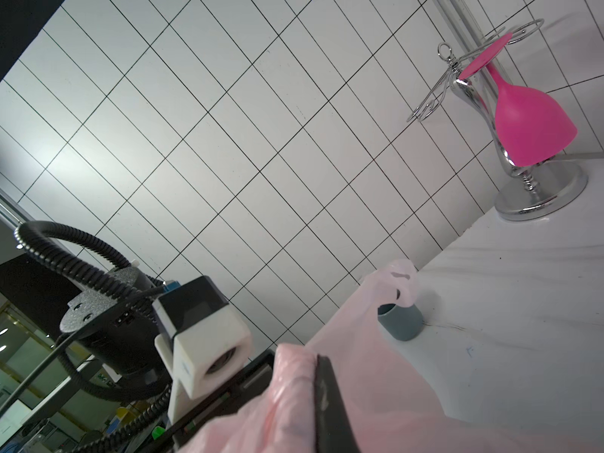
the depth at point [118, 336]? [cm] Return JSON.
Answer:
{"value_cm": 19.1}
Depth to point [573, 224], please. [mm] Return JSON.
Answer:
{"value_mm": 397}
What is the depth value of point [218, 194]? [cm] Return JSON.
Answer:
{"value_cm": 62.7}
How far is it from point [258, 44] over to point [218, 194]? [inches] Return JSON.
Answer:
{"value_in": 12.9}
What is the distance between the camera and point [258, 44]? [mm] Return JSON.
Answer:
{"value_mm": 568}
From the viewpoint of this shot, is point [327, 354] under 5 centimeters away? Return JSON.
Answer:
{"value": false}
